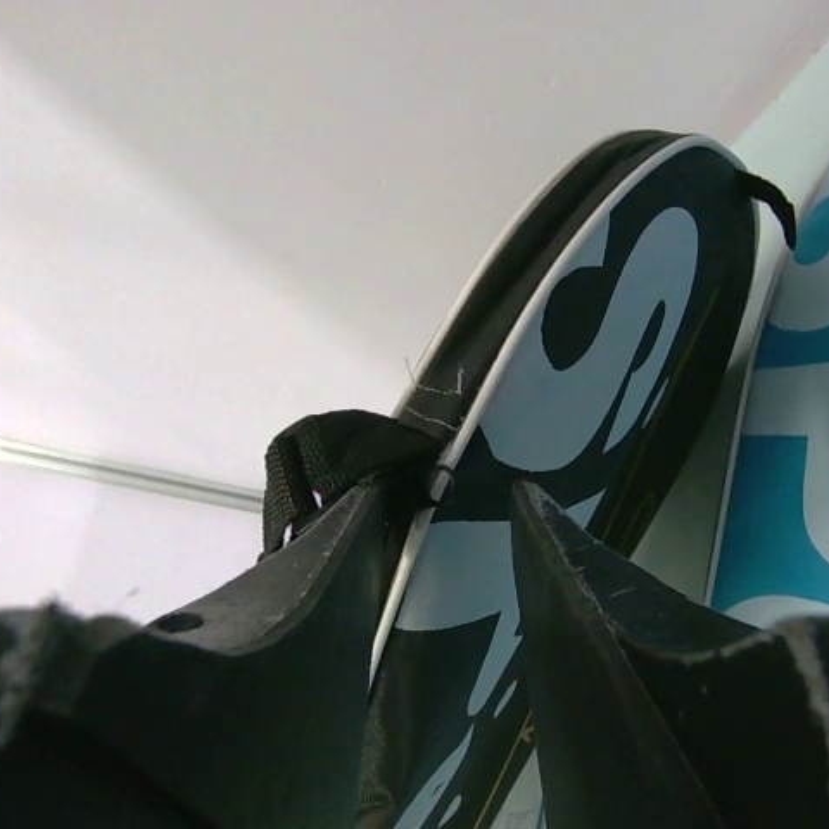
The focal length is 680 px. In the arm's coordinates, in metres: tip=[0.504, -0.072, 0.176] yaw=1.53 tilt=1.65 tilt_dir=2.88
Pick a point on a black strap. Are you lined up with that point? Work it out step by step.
Black strap: at (327, 453)
Where the gripper would land if lowered vertically: (446, 495)
Error right in the image ≈ 0.005 m (measured parallel to the ground, though from here the point appears left of the landing spot)
Error up in the image ≈ -0.002 m
Image right, in the arm's axes = (cos(yaw), sin(yaw)) = (cos(1.53), sin(1.53)) = (0.041, 0.999)
Image up, in the arm's axes = (-sin(yaw), cos(yaw)) = (-0.999, 0.041)
Move = error right × image right + error up × image up = 0.005 × (0.041, 0.999) + (-0.002) × (-0.999, 0.041) = (0.002, 0.005) m
Goal = tip + move = (0.504, -0.072) + (0.002, 0.005) = (0.506, -0.067) m
Distance to move = √(0.002² + 0.005²) = 0.005 m
Lined up (within 0.02 m)? 0.005 < 0.02, so yes
